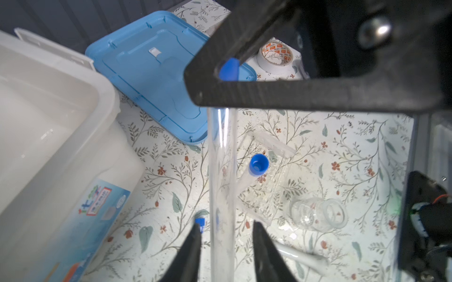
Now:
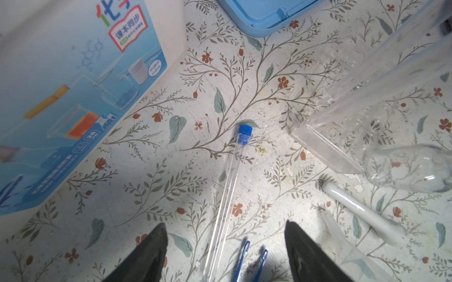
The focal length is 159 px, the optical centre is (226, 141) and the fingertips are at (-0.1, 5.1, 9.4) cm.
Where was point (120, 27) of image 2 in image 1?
[94, 205]
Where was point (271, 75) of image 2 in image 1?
[212, 169]
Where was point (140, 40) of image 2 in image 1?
[107, 199]
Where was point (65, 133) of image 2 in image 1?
out of view
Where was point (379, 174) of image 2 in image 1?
[305, 219]
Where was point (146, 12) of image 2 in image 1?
[110, 184]
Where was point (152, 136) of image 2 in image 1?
[126, 252]
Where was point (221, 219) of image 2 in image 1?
out of view
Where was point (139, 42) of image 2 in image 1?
[107, 200]
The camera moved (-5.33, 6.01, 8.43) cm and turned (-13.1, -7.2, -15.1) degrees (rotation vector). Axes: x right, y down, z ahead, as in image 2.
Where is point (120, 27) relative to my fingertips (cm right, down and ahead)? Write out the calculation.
Same point in image 1: (94, 205)
Lens distortion: small, but non-square pixels can throw off triangulation
Depth by eye ≈ 10.9 cm
Right of the camera ≈ -7.3 cm
Down from the camera ≈ -7.3 cm
Offset = (right, down, depth) − fingertips = (-7.3, -7.3, 10.9) − (-0.1, 5.1, 9.4) = (-7.2, -12.4, 1.5) cm
If I closed now, would that point be between the fingertips? no
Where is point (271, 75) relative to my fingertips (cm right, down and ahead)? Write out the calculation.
Same point in image 1: (212, 169)
Lens distortion: small, but non-square pixels can throw off triangulation
Depth by eye ≈ 21.3 cm
Right of the camera ≈ 6.1 cm
Down from the camera ≈ -8.2 cm
Offset = (right, down, depth) − fingertips = (6.1, -8.2, 21.3) − (-0.1, 5.1, 9.4) = (6.2, -13.3, 11.9) cm
If I closed now, would that point be between the fingertips? no
